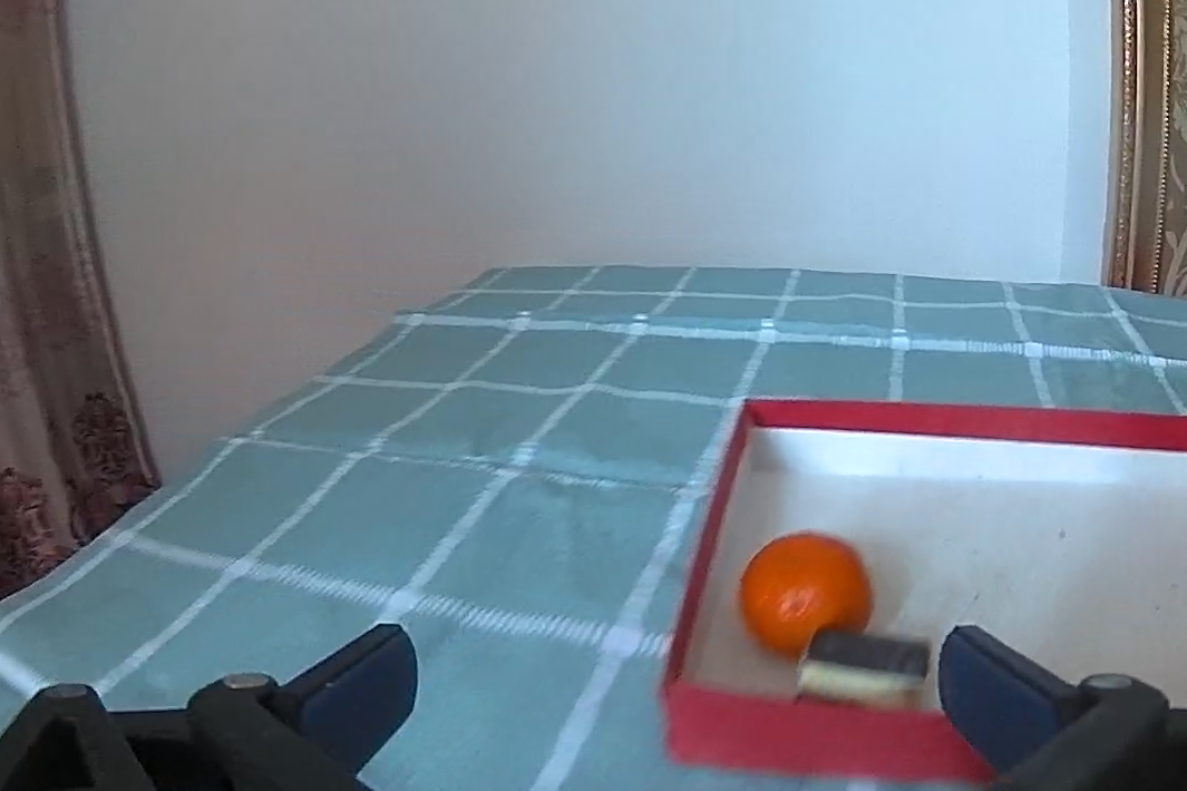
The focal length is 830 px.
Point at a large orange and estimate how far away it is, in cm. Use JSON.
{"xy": [803, 583], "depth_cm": 25.0}
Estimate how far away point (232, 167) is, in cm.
83.6
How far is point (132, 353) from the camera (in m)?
0.915
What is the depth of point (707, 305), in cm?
63.1
